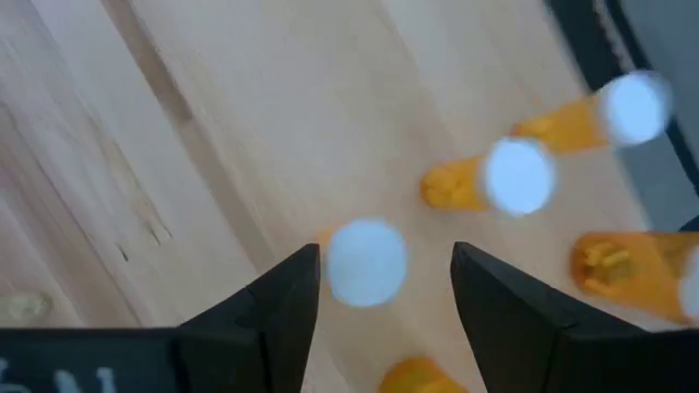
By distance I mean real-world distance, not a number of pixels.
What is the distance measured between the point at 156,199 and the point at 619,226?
32.6 centimetres

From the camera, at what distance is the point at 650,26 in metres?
1.499

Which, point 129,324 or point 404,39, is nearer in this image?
point 404,39

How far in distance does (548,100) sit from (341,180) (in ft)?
0.414

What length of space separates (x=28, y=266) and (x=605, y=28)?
1.902 m

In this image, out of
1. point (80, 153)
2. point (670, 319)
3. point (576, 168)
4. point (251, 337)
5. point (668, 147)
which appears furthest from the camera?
point (668, 147)

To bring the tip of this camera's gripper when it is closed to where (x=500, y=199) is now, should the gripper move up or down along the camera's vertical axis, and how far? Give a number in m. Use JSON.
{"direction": "up", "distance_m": 0.018}

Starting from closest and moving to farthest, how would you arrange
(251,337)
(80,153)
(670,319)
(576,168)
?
(251,337) < (670,319) < (576,168) < (80,153)

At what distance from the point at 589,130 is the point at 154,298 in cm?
31.3

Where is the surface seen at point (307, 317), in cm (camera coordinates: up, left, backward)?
(-2.9, 1.1, -8.5)

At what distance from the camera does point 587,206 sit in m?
0.199

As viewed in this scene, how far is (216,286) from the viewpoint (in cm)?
29.4

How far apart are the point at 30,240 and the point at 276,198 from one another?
23.8 cm

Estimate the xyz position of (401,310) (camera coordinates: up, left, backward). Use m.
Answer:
(-0.055, -0.023, -0.173)

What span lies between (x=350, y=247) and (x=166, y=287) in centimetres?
24.1

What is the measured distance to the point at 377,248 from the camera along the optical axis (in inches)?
4.27

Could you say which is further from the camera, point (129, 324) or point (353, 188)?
point (129, 324)

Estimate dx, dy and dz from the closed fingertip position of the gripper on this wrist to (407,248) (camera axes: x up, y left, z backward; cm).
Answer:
(-0.6, -1.6, -6.6)

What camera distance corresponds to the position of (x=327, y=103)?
169 millimetres

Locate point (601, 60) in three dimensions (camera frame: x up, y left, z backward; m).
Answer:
(0.565, -1.015, -1.434)

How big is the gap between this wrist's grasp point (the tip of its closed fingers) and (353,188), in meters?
0.066

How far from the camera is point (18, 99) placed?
10.52 inches

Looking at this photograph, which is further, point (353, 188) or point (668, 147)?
point (668, 147)

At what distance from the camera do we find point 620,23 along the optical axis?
1464 millimetres

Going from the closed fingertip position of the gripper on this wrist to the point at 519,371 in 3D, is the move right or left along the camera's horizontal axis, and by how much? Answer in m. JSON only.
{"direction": "right", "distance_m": 0.022}

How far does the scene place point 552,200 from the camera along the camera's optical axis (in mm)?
194

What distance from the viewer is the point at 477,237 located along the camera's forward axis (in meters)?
0.183
